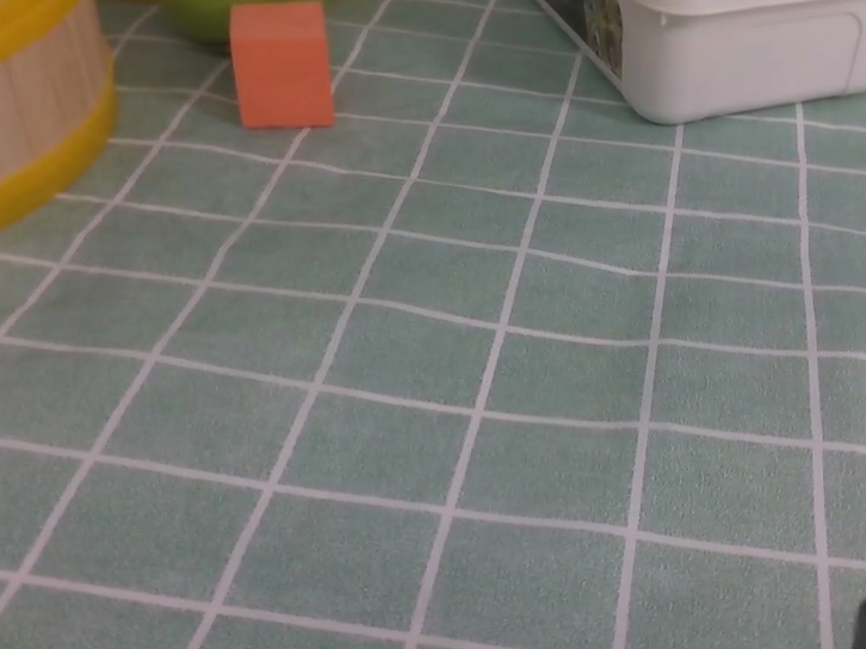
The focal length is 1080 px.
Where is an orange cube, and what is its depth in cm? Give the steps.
Pixel: (278, 37)
Endpoints: (234, 69), (328, 61)
Span in pixels = √((328 - 234)² + (69 - 61)²) = 94 px
Actual span ≈ 3.5 cm
Distance = focal length × actual span / span in pixels = 1080 × 3.5 / 94 = 40.2 cm
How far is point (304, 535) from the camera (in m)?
0.273
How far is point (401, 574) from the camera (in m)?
0.266
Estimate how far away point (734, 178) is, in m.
0.411
